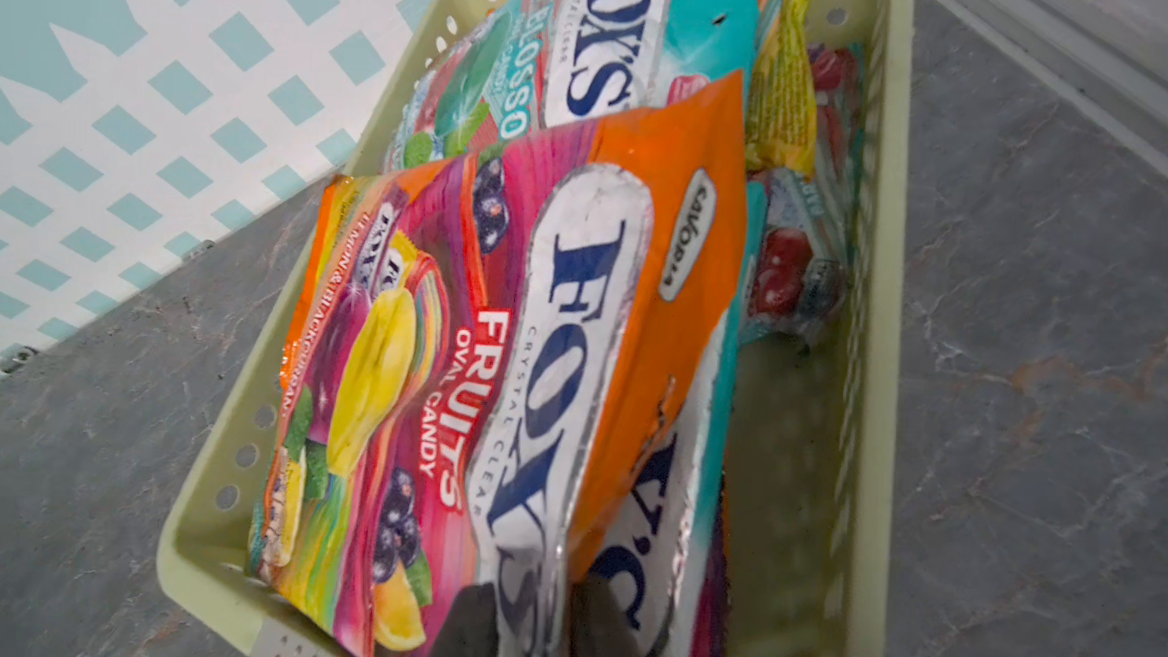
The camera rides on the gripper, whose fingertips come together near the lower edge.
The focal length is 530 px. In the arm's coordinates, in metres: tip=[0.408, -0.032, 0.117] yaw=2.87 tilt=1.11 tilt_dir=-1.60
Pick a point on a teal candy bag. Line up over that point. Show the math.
Teal candy bag: pixel (635, 19)
Where the gripper would land: (536, 627)
Offset right in the picture ≈ 0.036 m
Offset up in the picture ≈ 0.151 m
Picture right, in the arm's axes = (cos(yaw), sin(yaw)) = (cos(2.87), sin(2.87)) = (-0.963, 0.268)
Picture up, in the arm's axes = (-sin(yaw), cos(yaw)) = (-0.268, -0.963)
Move = offset right × picture right + offset up × picture up = 0.036 × (-0.963, 0.268) + 0.151 × (-0.268, -0.963) = (-0.075, -0.136) m
Target = tip + move = (0.408, -0.032) + (-0.075, -0.136) = (0.333, -0.168) m
Length of the move = √((-0.075)² + (-0.136)²) = 0.155 m
Lined up to begin with (within 0.02 m)? 0.155 ≥ 0.02, so no
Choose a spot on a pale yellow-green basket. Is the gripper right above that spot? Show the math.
Pale yellow-green basket: pixel (814, 409)
Where the gripper would land: (536, 627)
Offset right in the picture ≈ 0.061 m
Offset up in the picture ≈ 0.071 m
Picture right, in the arm's axes = (cos(yaw), sin(yaw)) = (cos(2.87), sin(2.87)) = (-0.963, 0.268)
Picture up, in the arm's axes = (-sin(yaw), cos(yaw)) = (-0.268, -0.963)
Move = offset right × picture right + offset up × picture up = 0.061 × (-0.963, 0.268) + 0.071 × (-0.268, -0.963) = (-0.078, -0.052) m
Target = tip + move = (0.408, -0.032) + (-0.078, -0.052) = (0.330, -0.084) m
Length of the move = √((-0.078)² + (-0.052)²) = 0.094 m
Lined up (within 0.02 m)? 0.094 ≥ 0.02, so no
